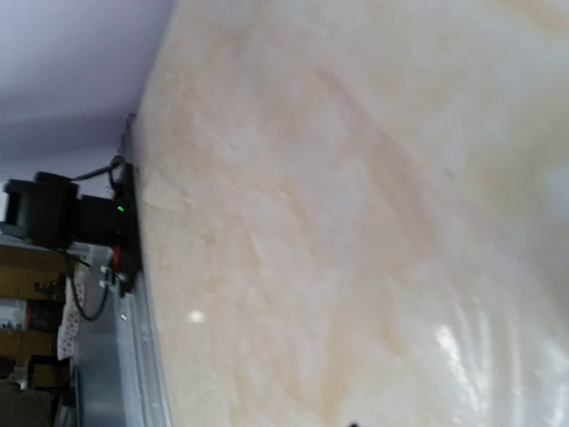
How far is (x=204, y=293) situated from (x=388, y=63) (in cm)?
21.8

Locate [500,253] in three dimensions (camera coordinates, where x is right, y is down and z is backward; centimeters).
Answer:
(7.0, 1.3, -13.6)

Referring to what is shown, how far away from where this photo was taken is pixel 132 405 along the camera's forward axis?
1.521ft

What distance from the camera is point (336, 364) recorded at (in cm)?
19.7

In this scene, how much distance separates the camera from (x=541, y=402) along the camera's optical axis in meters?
0.115

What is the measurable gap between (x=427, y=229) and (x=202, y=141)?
263 mm

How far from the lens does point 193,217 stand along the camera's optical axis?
379mm

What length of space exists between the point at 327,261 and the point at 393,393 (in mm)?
71

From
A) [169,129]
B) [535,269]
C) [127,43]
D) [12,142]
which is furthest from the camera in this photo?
[12,142]

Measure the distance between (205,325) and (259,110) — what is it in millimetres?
158

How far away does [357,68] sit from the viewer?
213 millimetres

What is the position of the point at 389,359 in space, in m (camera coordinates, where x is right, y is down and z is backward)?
(0.043, 0.057, -0.170)

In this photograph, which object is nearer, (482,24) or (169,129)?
(482,24)

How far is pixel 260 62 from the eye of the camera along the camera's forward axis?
12.26 inches

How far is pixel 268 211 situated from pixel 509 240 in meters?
0.158

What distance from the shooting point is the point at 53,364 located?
116.62 inches

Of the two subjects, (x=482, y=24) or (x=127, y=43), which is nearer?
(x=482, y=24)

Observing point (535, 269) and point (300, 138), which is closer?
point (535, 269)

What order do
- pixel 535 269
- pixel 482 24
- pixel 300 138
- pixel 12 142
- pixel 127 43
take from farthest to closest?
pixel 12 142, pixel 127 43, pixel 300 138, pixel 482 24, pixel 535 269

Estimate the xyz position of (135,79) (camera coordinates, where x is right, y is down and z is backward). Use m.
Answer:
(-0.221, -0.205, -0.661)

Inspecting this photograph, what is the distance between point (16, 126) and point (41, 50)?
0.464ft

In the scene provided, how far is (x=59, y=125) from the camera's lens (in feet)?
2.217

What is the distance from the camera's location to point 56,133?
2.244 feet
